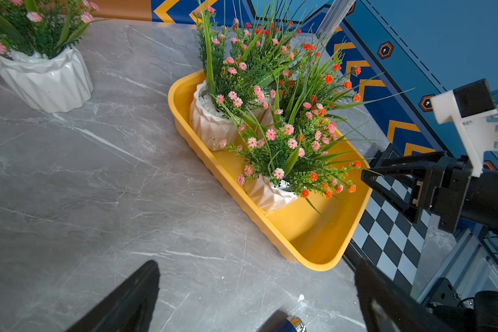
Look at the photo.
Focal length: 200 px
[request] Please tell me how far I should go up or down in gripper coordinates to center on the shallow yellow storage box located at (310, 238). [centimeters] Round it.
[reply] 20cm down
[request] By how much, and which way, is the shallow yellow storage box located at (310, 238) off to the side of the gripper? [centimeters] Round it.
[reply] 9cm to the right
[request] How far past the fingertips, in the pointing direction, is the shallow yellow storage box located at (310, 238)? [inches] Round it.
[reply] 8in
